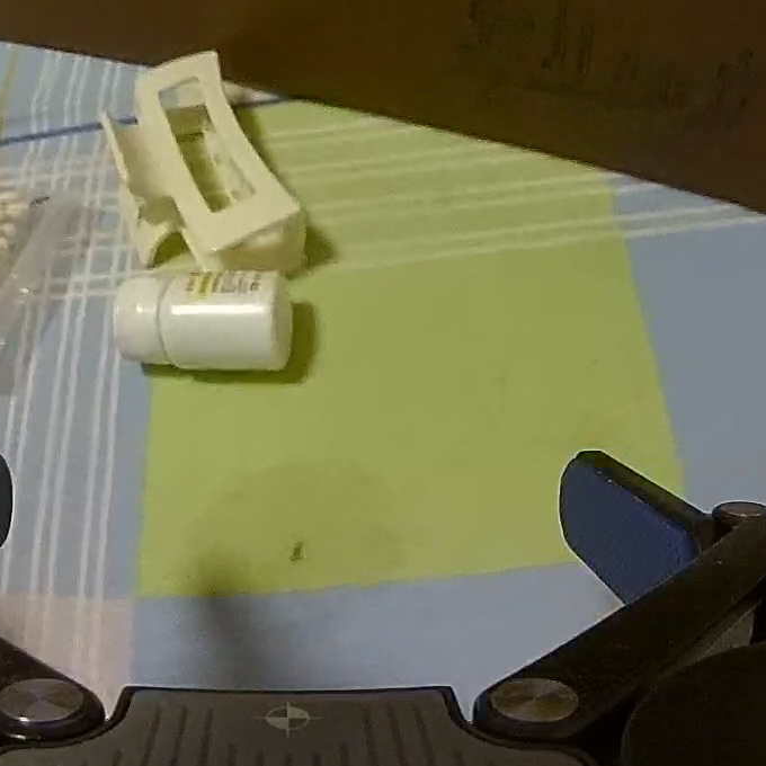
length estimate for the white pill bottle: 2.0 inches
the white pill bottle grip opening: 1.1 inches
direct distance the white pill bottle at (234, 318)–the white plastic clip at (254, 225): 1.2 inches
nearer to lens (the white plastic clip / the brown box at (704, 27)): The brown box
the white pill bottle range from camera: 8.9 inches
